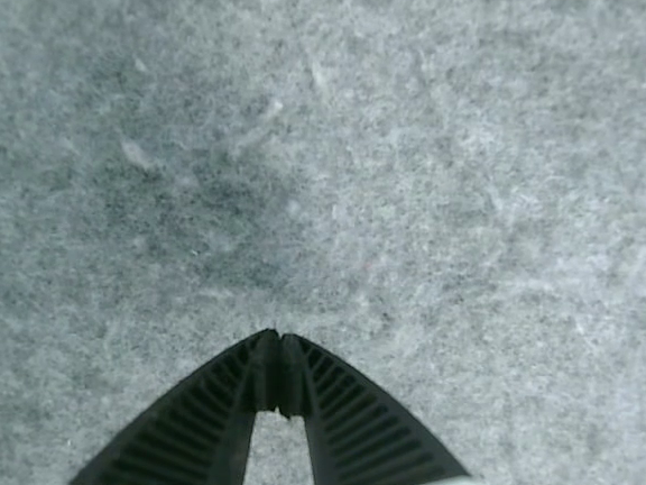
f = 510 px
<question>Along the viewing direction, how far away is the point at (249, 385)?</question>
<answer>Around 4.3 inches.</answer>
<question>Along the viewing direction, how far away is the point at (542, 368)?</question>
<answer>Around 5.8 inches.</answer>
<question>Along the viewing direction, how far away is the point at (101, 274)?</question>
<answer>Around 5.9 inches.</answer>
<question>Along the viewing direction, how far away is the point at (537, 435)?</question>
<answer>Around 5.9 inches.</answer>
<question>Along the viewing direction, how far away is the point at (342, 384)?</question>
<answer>Around 4.1 inches.</answer>
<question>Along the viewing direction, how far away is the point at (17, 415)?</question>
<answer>Around 6.0 inches.</answer>
